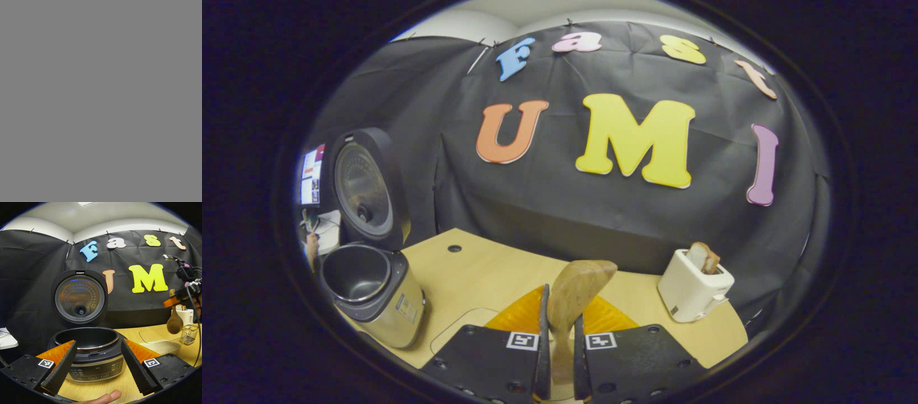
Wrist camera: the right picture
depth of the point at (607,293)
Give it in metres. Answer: 0.469 m
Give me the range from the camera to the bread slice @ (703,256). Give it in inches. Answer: 13.5 in
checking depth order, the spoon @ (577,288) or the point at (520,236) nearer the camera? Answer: the spoon @ (577,288)
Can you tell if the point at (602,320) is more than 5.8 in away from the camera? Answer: no
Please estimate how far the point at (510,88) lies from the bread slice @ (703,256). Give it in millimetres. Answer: 1014 mm
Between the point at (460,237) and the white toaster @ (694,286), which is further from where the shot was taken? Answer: the point at (460,237)
